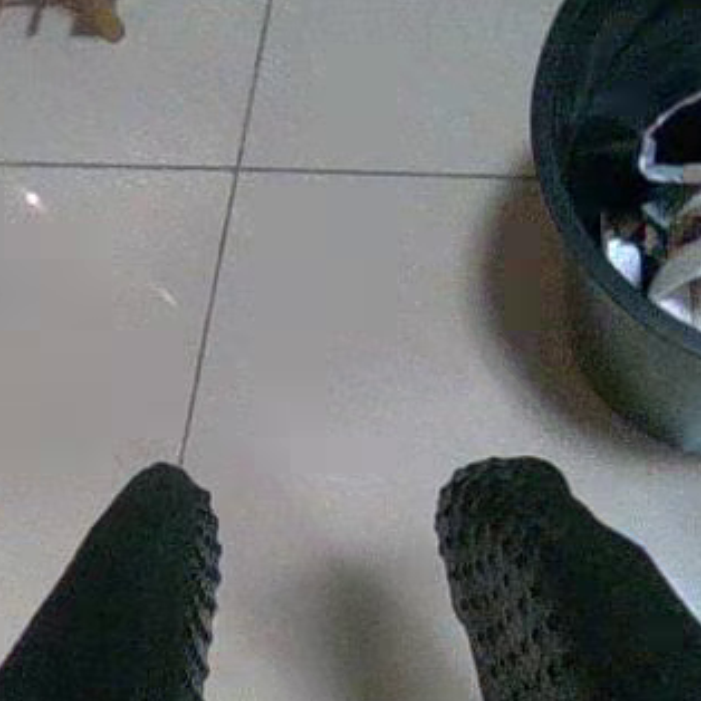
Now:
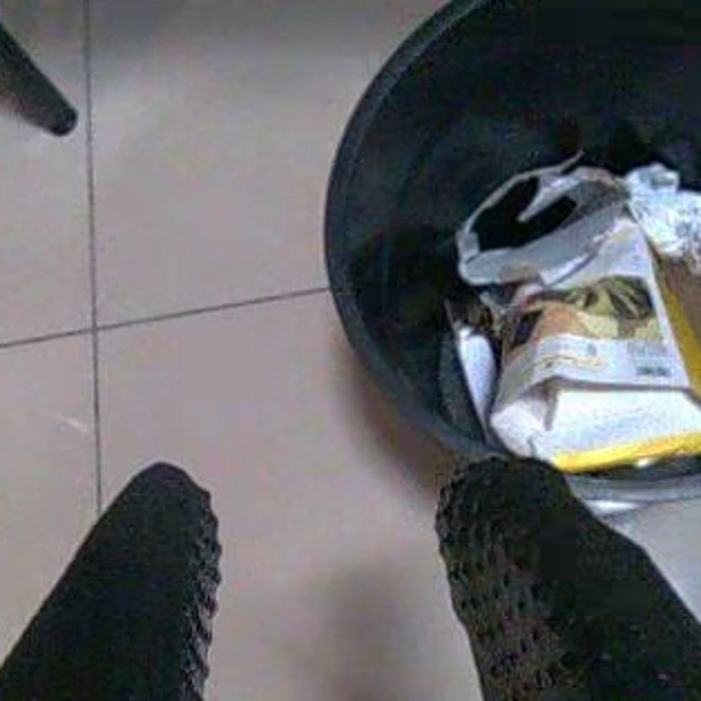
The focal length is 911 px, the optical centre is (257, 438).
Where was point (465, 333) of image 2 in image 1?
[614, 243]
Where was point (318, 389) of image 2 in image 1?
[448, 272]
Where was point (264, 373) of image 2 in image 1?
[397, 246]
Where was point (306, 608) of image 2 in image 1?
[387, 480]
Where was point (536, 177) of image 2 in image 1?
out of view
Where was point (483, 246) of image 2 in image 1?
[666, 148]
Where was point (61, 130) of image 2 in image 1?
out of view
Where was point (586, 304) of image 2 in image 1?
out of view
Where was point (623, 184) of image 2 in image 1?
out of view
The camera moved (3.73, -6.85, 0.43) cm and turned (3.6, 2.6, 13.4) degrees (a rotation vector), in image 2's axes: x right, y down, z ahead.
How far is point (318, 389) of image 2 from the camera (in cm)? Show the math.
Same point in image 1: (448, 272)
Lens distortion: small
Without the rotation = (448, 272) rotated by (-3.6, -2.6, -13.4) degrees = (368, 297)
Disparity in y = 297 - 389 = -92 px
Pixels from centre = 297 - 438 = -141 px
Depth = (focal length × move down - pixels from centre × move ahead) / disparity = (911 × (-6.85) - (-141) × 0.43) / (-92) = (-6240.35 - (-60.63)) / (-92) = -6179.72 / (-92) = 67.2 cm
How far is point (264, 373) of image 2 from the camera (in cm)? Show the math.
Same point in image 1: (397, 246)
Lens distortion: small
Without the rotation = (397, 246) rotated by (-3.6, -2.6, -13.4) degrees = (313, 283)
Disparity in y = 283 - 373 = -90 px
Pixels from centre = 283 - 438 = -155 px
Depth = (focal length × move down - pixels from centre × move ahead) / disparity = (911 × (-6.85) - (-155) × 0.43) / (-90) = (-6240.35 - (-66.65)) / (-90) = -6173.7 / (-90) = 68.6 cm
